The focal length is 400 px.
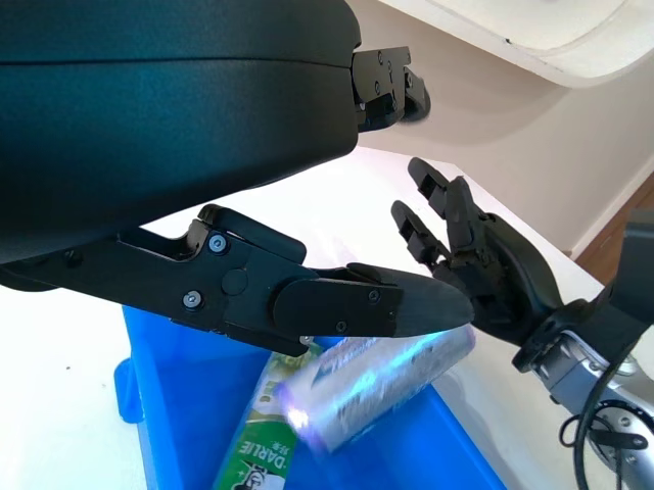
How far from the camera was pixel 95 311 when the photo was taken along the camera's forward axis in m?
0.257

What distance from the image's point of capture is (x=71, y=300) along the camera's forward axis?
0.257 meters

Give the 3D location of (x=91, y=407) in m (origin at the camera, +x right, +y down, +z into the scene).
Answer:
(-0.127, 0.090, 0.215)

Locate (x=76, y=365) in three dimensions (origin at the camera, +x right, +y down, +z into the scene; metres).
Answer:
(-0.144, 0.072, 0.229)

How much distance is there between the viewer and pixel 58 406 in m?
0.209

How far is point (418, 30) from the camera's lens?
583 millimetres

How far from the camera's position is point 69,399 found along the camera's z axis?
0.702 ft

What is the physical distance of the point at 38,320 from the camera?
23.9 centimetres

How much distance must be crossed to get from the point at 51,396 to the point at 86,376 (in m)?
0.019

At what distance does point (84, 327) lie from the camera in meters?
0.247

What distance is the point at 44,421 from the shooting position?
0.201m

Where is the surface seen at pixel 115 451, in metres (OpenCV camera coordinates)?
(-0.107, 0.107, 0.202)

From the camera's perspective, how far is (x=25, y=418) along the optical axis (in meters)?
0.199
